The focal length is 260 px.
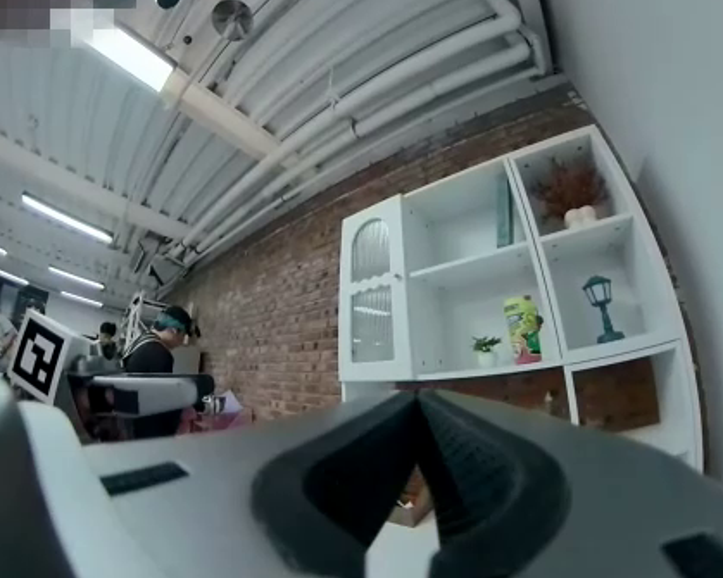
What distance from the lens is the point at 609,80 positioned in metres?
0.486

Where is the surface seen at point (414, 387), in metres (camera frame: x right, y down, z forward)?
(0.218, 0.425, 1.077)

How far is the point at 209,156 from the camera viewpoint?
204.5 cm

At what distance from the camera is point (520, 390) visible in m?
0.791

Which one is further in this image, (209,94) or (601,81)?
(209,94)

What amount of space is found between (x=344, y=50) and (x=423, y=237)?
1255 mm

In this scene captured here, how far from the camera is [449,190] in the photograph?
2.813 feet

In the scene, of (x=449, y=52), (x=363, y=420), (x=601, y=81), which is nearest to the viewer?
(x=363, y=420)

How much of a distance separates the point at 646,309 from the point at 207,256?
3.937 m

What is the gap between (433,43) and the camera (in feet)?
3.529

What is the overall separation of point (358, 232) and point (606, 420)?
44.27 inches

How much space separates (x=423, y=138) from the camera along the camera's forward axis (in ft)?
4.534

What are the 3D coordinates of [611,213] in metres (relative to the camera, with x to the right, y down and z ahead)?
(0.739, -0.215, 0.537)

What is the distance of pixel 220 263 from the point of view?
2940mm

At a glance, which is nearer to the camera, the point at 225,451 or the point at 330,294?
the point at 225,451

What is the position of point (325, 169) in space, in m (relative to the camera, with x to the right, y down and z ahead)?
(-0.268, -0.805, 1.688)

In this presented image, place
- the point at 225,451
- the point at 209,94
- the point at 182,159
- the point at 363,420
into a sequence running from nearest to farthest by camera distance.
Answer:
the point at 225,451 < the point at 363,420 < the point at 209,94 < the point at 182,159

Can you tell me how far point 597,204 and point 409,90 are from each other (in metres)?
1.098

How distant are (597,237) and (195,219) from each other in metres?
3.758

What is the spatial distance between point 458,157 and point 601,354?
44.80 inches

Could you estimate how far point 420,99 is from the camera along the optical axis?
1.077 m

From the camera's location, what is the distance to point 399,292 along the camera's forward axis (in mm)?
824

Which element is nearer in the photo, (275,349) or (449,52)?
(449,52)
